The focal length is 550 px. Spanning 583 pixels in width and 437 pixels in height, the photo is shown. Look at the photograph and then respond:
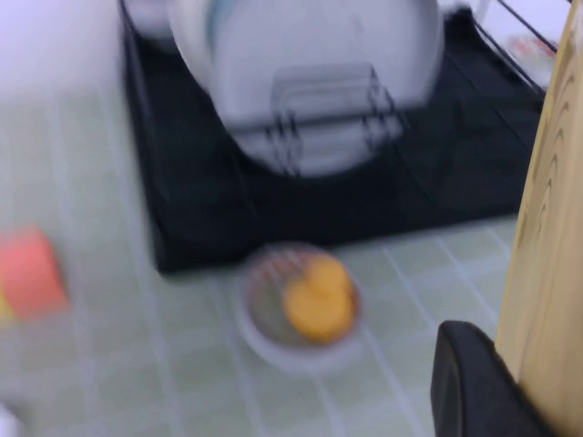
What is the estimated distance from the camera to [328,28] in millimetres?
441

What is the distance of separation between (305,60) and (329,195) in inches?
4.45

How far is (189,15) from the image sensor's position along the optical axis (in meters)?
0.477

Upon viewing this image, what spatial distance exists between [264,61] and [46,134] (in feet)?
0.805

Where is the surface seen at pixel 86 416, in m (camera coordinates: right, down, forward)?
(-0.129, 0.122, 0.356)

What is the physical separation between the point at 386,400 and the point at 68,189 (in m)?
0.326

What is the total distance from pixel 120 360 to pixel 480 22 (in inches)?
23.70

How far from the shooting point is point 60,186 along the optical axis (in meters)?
0.498

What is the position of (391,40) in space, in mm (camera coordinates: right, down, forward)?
(86, -156, 463)

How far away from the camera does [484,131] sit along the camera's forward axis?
1.825 feet

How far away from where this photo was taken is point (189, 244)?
422mm

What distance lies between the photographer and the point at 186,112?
54.6 centimetres

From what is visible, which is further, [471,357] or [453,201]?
[453,201]

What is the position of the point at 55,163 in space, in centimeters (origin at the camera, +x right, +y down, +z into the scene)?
(-21.8, -5.9, 51.8)

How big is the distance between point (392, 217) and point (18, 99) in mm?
408

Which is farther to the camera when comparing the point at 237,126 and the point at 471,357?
the point at 237,126

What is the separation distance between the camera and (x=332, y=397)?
14.73 inches

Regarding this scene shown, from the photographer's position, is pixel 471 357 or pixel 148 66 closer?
pixel 471 357

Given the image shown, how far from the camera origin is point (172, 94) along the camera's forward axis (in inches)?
22.24

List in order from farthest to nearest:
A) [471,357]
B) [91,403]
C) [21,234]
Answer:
[21,234], [91,403], [471,357]

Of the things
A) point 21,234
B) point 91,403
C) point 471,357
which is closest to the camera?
point 471,357

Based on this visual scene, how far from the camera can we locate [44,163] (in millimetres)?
517

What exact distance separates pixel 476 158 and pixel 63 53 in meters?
0.432
